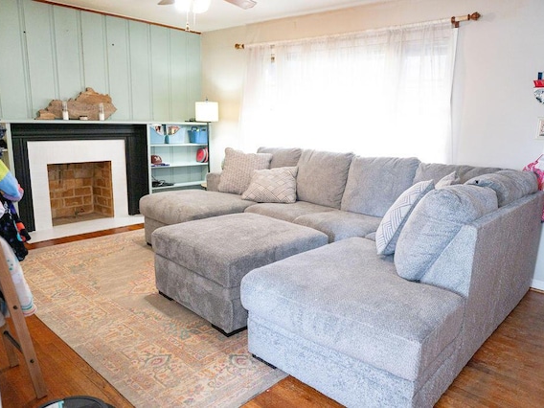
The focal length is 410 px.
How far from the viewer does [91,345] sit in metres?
2.28

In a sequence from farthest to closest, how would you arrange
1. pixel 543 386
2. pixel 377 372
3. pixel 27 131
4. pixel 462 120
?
pixel 27 131
pixel 462 120
pixel 543 386
pixel 377 372

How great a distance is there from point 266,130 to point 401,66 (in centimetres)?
183

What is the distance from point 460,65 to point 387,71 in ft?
2.09

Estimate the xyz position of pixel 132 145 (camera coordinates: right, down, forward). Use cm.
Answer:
(-172, -73, 506)

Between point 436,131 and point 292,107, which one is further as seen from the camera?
point 292,107

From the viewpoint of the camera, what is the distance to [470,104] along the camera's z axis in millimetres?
3271

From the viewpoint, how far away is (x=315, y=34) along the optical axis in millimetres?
4323

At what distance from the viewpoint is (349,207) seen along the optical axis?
11.4 feet

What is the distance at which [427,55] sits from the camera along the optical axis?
11.3ft

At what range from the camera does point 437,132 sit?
11.4 ft

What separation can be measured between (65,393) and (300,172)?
2664 millimetres

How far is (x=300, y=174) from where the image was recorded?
3937 mm

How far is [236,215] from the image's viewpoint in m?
3.18

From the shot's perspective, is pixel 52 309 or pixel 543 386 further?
pixel 52 309

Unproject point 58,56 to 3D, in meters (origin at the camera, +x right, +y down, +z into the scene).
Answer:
(-2.31, -1.60, 4.47)

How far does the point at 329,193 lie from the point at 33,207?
123 inches

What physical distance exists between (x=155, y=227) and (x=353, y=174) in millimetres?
1903

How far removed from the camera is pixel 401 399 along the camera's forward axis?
1551 millimetres

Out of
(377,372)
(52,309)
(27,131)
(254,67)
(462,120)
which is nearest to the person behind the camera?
(377,372)

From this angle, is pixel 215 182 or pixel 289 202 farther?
pixel 215 182

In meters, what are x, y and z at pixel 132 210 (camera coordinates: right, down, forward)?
(-1.76, 0.08, 5.19)

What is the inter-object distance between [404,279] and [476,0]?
2508 mm
